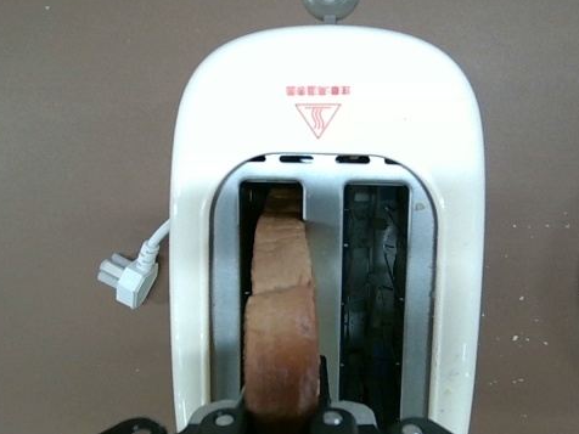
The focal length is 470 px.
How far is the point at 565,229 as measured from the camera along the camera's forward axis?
0.322 meters

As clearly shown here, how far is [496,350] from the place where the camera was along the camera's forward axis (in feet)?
1.120

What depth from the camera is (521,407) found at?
345 millimetres

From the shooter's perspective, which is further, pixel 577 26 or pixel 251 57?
pixel 577 26

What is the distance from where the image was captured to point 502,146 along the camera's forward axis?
0.320m

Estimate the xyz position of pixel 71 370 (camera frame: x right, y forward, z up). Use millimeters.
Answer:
(-174, 390, -122)

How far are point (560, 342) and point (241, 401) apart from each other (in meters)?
0.297

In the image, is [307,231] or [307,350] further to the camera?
[307,231]

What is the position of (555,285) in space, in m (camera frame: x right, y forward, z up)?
(0.192, 0.329, -0.049)

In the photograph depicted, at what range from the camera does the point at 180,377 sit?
204mm

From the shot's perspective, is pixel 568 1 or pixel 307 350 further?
pixel 568 1

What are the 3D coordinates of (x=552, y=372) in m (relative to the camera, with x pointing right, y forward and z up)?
(0.195, 0.338, -0.115)

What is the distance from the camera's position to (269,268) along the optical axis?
15.5 centimetres

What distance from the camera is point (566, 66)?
30.7 cm

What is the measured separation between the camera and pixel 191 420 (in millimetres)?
133

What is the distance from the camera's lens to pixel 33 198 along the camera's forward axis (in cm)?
37.2

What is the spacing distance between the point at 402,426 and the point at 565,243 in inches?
10.76

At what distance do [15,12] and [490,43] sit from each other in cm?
34.4

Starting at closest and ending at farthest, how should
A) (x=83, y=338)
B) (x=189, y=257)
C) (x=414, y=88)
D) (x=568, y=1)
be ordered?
(x=414, y=88)
(x=189, y=257)
(x=568, y=1)
(x=83, y=338)

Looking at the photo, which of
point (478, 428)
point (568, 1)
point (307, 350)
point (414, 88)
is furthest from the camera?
point (478, 428)

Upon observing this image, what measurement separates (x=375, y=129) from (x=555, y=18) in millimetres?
221

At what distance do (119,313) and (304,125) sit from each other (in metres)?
0.265

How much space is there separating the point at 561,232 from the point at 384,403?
20.6 cm
